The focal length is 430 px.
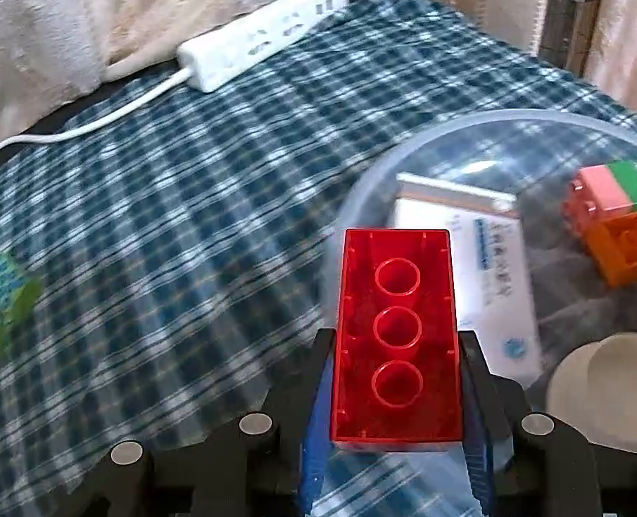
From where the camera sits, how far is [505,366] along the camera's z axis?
14.9 centimetres

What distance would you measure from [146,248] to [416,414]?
196 millimetres

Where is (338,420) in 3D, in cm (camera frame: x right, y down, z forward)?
(0.4, 4.1, 10.4)

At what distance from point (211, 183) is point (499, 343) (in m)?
0.196

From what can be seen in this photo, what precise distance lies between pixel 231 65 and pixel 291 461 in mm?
336

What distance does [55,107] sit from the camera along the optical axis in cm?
35.9

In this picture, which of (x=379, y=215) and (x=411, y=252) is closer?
(x=411, y=252)

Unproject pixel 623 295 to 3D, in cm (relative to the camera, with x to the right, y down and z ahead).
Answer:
(14.7, 2.1, 17.3)

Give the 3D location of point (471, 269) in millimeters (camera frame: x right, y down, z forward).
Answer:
(63, 5, 172)

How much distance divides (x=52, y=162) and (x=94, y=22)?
0.410ft

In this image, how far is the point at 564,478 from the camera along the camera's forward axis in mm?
58

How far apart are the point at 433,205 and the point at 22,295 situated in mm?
248

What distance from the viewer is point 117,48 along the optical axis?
341 millimetres

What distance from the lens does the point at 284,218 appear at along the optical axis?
0.783 feet

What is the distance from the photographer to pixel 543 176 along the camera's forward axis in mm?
222

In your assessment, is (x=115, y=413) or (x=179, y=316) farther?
(x=179, y=316)

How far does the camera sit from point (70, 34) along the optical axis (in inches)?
11.28

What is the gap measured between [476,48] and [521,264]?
0.787ft

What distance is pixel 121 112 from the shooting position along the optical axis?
0.319 m

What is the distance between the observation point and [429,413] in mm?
100

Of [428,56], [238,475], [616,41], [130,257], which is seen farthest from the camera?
[616,41]

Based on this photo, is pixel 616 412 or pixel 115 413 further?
pixel 115 413

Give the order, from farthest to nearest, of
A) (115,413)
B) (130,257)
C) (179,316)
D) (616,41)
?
(616,41) → (130,257) → (179,316) → (115,413)
